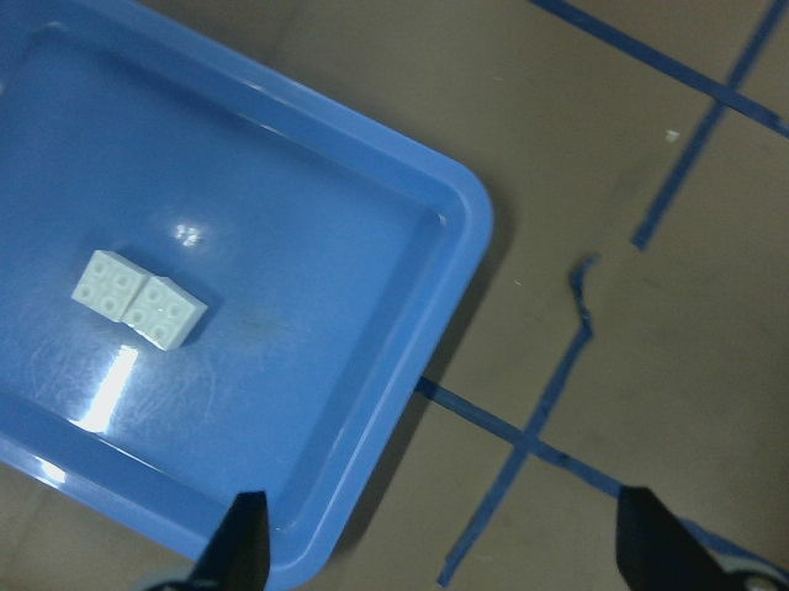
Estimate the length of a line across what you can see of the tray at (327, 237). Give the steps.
Actual span: about 27.3 cm
Edge pixels: (59, 489), (269, 70)
Span in pixels = sqrt((269 - 59)^2 + (489 - 70)^2) = 469 px
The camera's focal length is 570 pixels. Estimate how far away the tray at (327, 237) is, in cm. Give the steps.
Depth = focal length * actual span / span in pixels = 570 * 27.3 / 469 = 33.2 cm
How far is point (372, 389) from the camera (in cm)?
34.4
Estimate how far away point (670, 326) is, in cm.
34.9
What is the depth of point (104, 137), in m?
0.361
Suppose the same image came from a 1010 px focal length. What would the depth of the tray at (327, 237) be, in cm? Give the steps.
Depth = focal length * actual span / span in pixels = 1010 * 27.3 / 469 = 58.8 cm
